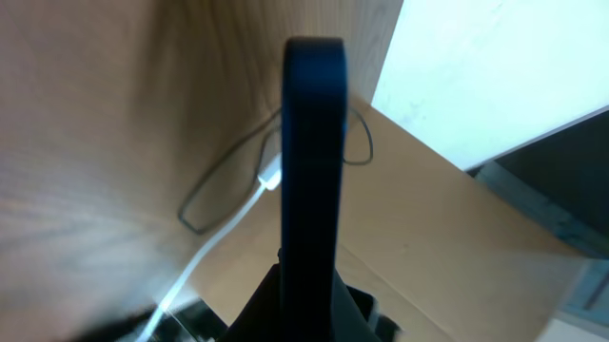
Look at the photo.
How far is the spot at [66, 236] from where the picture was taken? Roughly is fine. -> Roughly 10 inches.
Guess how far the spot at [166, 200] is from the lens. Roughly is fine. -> Depth: 14 inches.
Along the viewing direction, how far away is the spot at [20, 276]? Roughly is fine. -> The camera is 9 inches from the spot at [20, 276].
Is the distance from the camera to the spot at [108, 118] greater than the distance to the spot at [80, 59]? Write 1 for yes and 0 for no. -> 1
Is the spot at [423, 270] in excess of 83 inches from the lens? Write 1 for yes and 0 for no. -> 0
